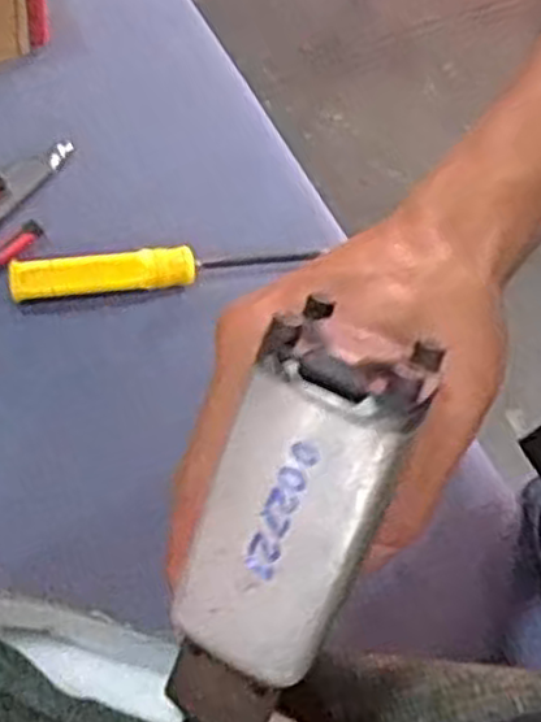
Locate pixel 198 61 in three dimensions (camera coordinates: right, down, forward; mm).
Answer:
(-55, -234, 688)

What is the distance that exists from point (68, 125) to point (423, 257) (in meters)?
0.41

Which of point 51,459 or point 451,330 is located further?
point 51,459

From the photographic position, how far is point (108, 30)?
67.9 centimetres

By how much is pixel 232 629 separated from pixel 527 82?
0.661 feet

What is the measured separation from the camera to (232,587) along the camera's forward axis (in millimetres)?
242

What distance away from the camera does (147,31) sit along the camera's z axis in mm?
692

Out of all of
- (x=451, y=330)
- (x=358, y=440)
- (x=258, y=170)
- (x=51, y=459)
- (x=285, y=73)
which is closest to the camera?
(x=358, y=440)

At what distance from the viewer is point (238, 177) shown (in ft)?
2.09

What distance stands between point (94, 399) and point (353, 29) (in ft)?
4.70

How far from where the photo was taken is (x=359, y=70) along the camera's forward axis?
5.659ft

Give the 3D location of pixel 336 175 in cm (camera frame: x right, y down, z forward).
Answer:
(11.1, -31.4, 153.5)

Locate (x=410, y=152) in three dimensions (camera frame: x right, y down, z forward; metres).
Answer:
(0.243, -0.365, 1.597)

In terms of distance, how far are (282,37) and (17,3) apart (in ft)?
3.92

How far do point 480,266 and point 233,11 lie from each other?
1.62 m

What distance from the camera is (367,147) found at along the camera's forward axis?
1590 mm

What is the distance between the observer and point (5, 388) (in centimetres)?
53.3

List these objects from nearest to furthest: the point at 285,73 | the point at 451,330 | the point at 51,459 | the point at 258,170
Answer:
the point at 451,330, the point at 51,459, the point at 258,170, the point at 285,73

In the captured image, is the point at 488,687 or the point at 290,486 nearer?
the point at 290,486

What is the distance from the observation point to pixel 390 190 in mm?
1514

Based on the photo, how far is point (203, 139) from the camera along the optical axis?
0.65m

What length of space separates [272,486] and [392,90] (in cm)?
159.3

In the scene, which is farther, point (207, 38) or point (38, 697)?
point (207, 38)
